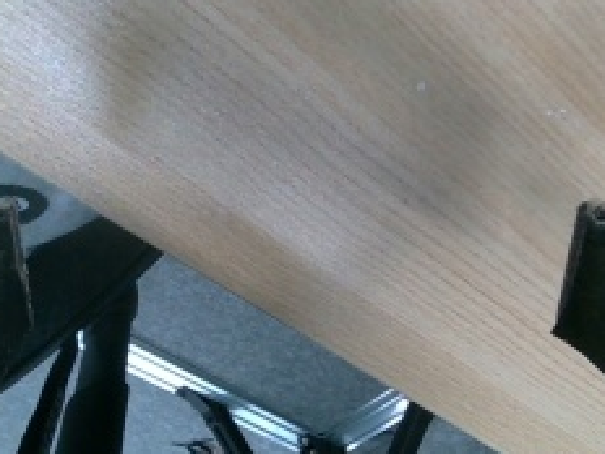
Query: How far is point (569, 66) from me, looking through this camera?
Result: 103 mm
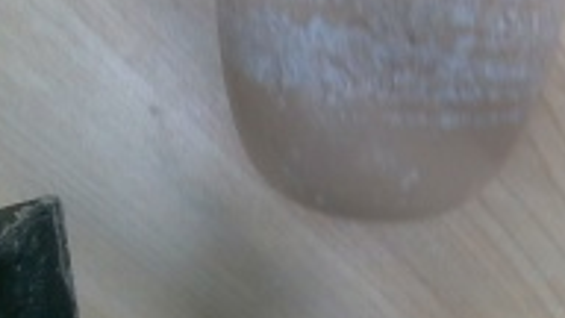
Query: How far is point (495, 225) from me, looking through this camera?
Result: 144 mm
